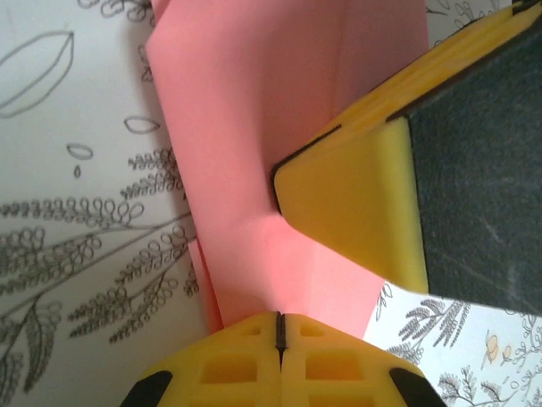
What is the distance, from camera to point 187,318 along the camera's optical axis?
8.3 cm

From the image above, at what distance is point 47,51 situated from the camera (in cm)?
6.4

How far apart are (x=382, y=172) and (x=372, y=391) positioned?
3.7 cm

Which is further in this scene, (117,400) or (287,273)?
(287,273)

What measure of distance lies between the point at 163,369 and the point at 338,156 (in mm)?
52

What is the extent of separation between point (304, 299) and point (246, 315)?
1.9 centimetres

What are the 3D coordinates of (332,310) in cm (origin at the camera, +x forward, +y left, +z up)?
(10.8, -1.9, -3.3)

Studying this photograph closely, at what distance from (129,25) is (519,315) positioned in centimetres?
22.4

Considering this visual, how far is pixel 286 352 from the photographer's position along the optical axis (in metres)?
0.070

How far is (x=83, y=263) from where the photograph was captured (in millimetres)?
70

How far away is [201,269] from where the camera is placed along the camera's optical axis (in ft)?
0.275

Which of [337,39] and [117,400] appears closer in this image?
[117,400]

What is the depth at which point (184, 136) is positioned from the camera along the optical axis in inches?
3.04

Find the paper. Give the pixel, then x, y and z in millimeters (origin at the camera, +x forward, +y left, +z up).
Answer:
(254, 96), at (86, 4, 27)

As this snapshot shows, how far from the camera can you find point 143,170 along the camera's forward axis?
0.246ft

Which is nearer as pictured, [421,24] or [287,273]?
[287,273]

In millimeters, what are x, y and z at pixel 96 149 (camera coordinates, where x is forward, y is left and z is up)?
(70, 35, 11)

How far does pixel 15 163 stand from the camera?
6.3 centimetres
